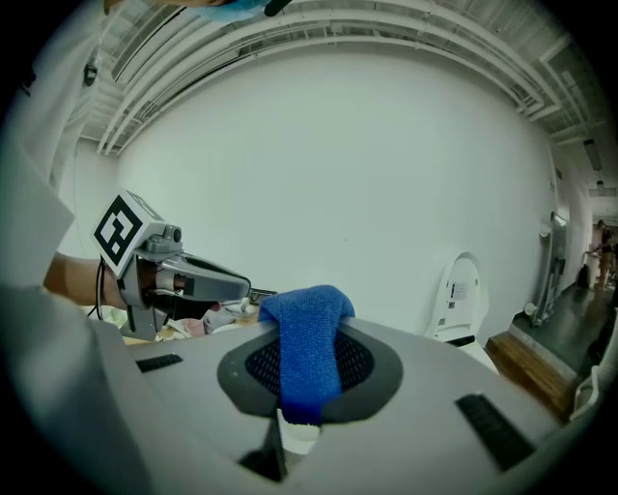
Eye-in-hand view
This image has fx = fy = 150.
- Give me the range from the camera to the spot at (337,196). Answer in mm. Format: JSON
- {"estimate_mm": 773}
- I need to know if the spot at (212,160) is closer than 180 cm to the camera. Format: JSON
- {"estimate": true}
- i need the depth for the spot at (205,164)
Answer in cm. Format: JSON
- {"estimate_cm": 87.1}
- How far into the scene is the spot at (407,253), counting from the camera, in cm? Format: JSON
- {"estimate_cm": 74.1}
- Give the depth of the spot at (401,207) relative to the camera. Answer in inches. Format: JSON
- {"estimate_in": 28.4}
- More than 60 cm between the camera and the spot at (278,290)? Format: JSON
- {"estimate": true}
